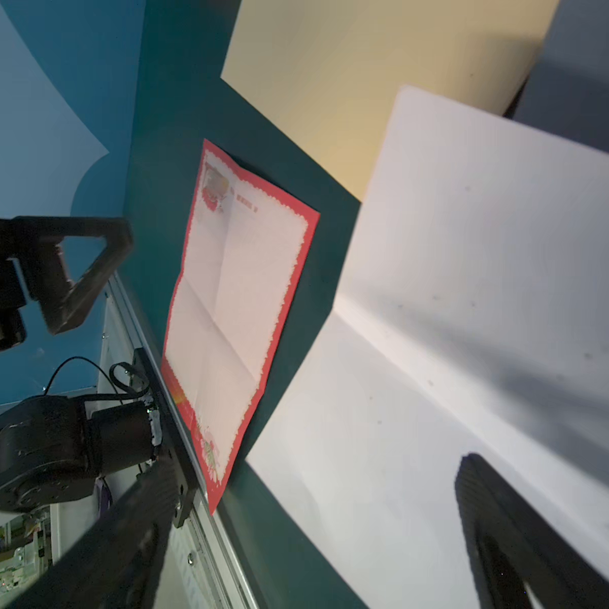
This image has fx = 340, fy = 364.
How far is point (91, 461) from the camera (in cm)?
33.0
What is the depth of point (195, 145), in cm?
31.4
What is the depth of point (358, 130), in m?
0.167
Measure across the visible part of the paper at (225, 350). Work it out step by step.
Real span: about 24.1 cm
Edge pixels: (201, 468), (261, 179)
Apparent span = sqrt((261 - 201)^2 + (468 - 179)^2) = 295 px
